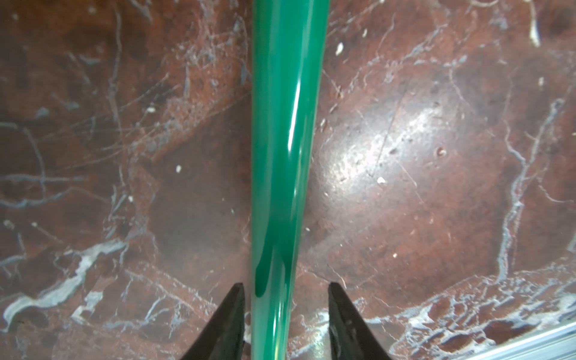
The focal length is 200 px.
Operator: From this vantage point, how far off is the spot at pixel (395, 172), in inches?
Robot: About 3.9 in.
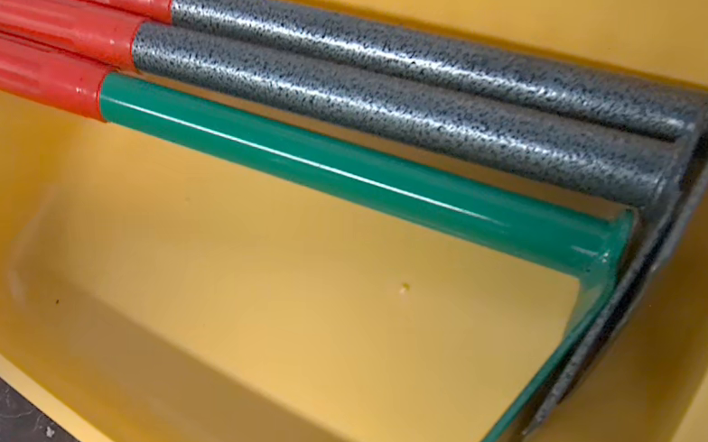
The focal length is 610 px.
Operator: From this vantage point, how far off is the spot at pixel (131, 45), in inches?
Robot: About 11.7 in.
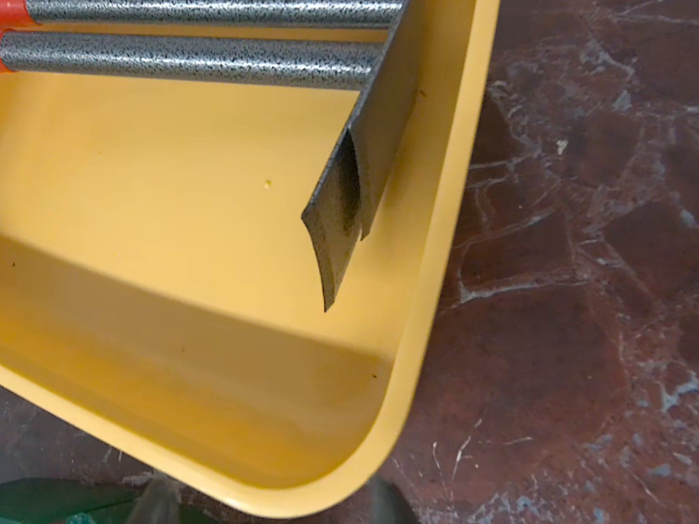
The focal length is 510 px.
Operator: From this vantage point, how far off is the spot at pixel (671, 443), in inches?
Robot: About 8.4 in.
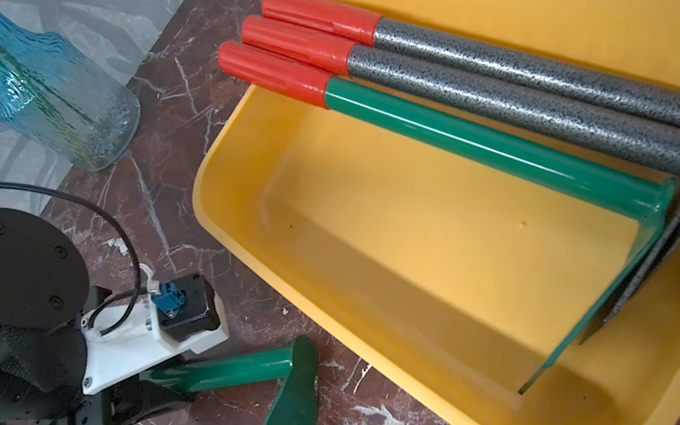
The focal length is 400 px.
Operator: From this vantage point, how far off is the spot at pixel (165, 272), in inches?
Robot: About 17.2 in.
